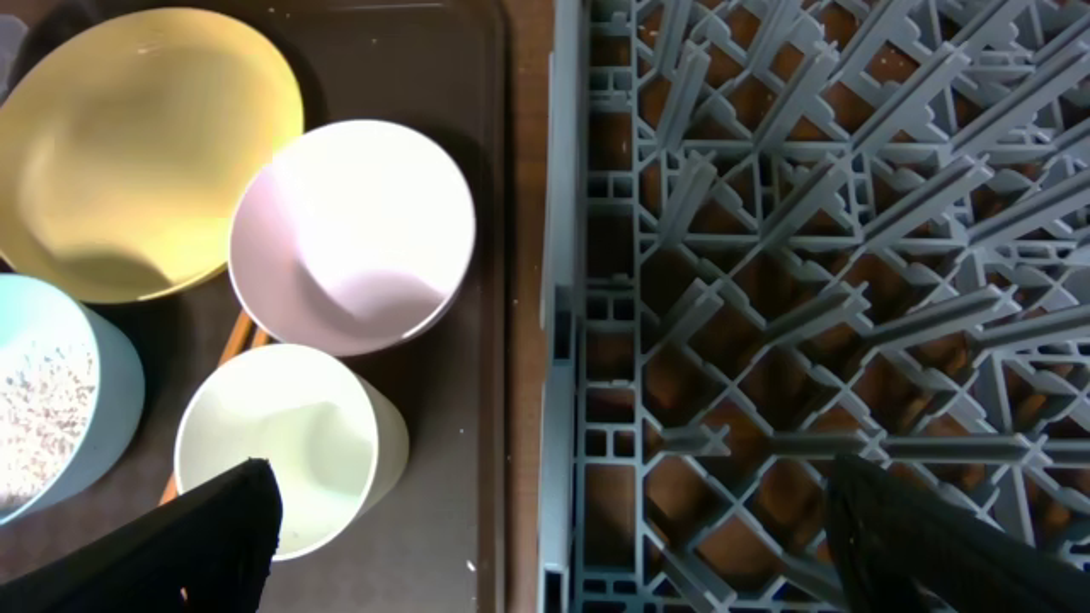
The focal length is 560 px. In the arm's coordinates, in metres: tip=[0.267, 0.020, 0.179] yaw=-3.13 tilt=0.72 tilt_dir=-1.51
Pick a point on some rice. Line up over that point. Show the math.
Rice: at (46, 372)
Going straight down, the gripper lands at: (551, 491)
Error right in the picture ≈ -0.260 m
Error up in the picture ≈ 0.053 m
Picture right, in the arm's axes = (cos(yaw), sin(yaw)) = (cos(-3.13), sin(-3.13)) = (-1.000, -0.012)
Picture up, in the arm's axes = (-sin(yaw), cos(yaw)) = (0.012, -1.000)
Move = error right × picture right + error up × picture up = -0.260 × (-1.000, -0.012) + 0.053 × (0.012, -1.000) = (0.261, -0.050) m
Target = tip + move = (0.267, 0.020) + (0.261, -0.050) = (0.528, -0.030) m
Distance to move = √(0.261² + (-0.050)²) = 0.266 m
Lined up to begin with (within 0.02 m)? 0.266 ≥ 0.02, so no
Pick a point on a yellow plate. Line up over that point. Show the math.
Yellow plate: at (154, 113)
Going straight down, the gripper lands at: (551, 491)
Error right in the picture ≈ -0.242 m
Error up in the picture ≈ 0.212 m
Picture right, in the arm's axes = (cos(yaw), sin(yaw)) = (cos(-3.13), sin(-3.13)) = (-1.000, -0.012)
Picture up, in the arm's axes = (-sin(yaw), cos(yaw)) = (0.012, -1.000)
Move = error right × picture right + error up × picture up = -0.242 × (-1.000, -0.012) + 0.212 × (0.012, -1.000) = (0.245, -0.209) m
Target = tip + move = (0.267, 0.020) + (0.245, -0.209) = (0.512, -0.189) m
Distance to move = √(0.245² + (-0.209)²) = 0.322 m
Lined up to begin with (within 0.02 m)? 0.322 ≥ 0.02, so no
